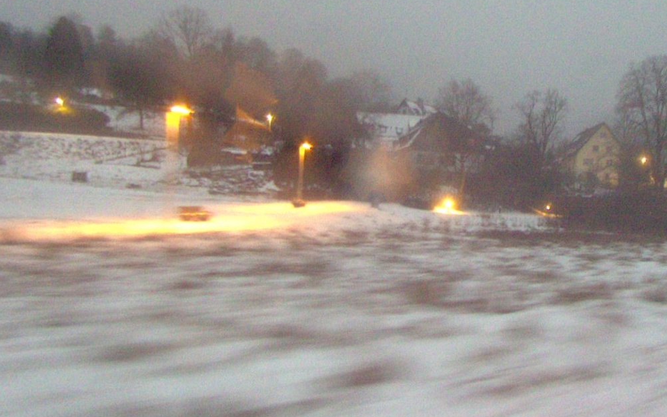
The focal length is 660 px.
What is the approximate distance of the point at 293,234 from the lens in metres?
26.6

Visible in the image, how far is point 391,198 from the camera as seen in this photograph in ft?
244

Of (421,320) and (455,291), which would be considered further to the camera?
(455,291)

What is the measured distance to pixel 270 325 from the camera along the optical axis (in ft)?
23.1

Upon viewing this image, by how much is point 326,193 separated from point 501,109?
849 inches

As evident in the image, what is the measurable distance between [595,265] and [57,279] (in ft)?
38.1

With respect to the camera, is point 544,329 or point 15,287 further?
point 15,287

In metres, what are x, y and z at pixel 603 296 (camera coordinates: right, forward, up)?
(4.26, 10.01, -1.34)

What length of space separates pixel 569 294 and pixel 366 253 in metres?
8.52

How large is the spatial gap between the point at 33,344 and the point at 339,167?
63256 mm

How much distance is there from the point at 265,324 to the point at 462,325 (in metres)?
2.17

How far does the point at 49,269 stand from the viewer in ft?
39.1

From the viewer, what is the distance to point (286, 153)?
71816 millimetres

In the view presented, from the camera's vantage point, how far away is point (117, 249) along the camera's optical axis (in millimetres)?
16738

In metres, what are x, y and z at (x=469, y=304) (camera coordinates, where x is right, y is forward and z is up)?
(1.87, 8.85, -1.26)

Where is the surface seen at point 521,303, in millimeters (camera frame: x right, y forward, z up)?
(2600, 8892, -1269)

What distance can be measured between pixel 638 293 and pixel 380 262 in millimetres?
6233

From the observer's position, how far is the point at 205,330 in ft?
23.7

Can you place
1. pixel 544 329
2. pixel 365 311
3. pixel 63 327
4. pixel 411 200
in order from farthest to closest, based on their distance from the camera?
pixel 411 200
pixel 365 311
pixel 544 329
pixel 63 327

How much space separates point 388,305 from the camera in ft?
29.0

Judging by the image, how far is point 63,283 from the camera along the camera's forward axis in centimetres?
1065

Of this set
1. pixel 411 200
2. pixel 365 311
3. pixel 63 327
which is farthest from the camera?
pixel 411 200

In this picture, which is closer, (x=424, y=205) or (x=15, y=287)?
(x=15, y=287)
